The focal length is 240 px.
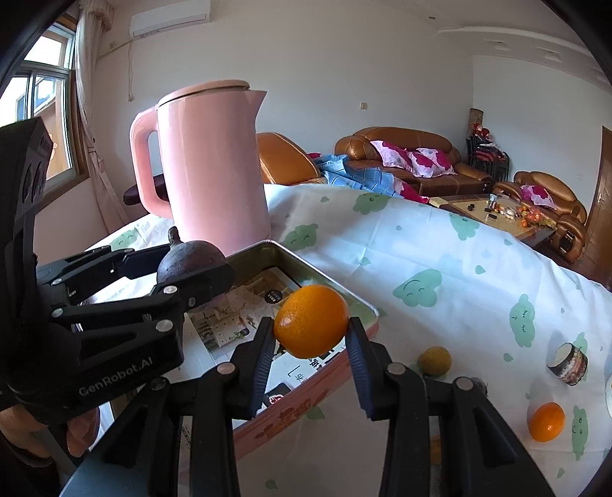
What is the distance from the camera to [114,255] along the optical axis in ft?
0.381

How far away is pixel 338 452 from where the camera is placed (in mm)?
118

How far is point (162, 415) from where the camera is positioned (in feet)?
0.165

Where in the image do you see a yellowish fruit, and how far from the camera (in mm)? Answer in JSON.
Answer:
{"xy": [434, 360], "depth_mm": 156}

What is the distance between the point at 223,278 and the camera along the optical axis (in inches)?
5.18

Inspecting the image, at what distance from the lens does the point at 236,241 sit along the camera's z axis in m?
0.281

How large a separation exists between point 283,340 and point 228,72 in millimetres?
2495

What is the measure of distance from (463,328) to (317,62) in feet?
8.972

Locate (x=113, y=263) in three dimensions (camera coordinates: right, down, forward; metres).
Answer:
(-0.129, 0.000, 0.115)

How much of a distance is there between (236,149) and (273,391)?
242mm

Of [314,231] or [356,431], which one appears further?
[314,231]

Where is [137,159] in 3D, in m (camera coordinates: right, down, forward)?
(-0.239, -0.144, 0.238)

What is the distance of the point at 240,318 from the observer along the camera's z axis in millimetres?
216

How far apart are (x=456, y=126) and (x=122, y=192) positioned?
4679mm

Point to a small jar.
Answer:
[568, 363]

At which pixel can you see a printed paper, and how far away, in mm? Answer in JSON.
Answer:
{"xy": [245, 305], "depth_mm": 230}

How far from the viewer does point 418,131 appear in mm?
2491

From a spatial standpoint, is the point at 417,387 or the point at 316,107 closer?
the point at 417,387

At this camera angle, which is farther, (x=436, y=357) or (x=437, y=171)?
(x=437, y=171)

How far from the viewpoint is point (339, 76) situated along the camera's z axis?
197.6cm
